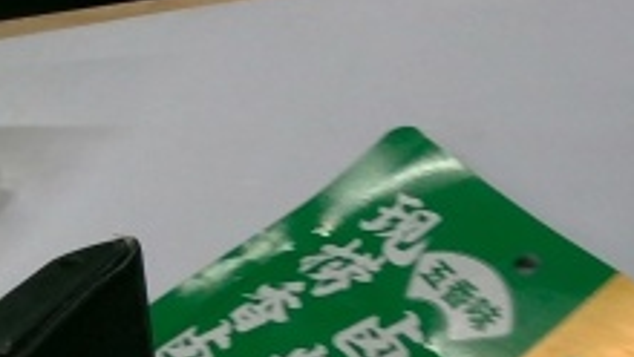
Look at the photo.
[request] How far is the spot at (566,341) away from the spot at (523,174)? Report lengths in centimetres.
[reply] 8.1
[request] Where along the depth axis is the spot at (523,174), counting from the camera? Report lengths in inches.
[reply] 8.8
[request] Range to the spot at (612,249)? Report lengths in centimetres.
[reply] 18.6
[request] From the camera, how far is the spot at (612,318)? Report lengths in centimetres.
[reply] 15.7
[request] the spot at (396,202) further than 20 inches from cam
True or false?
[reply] False
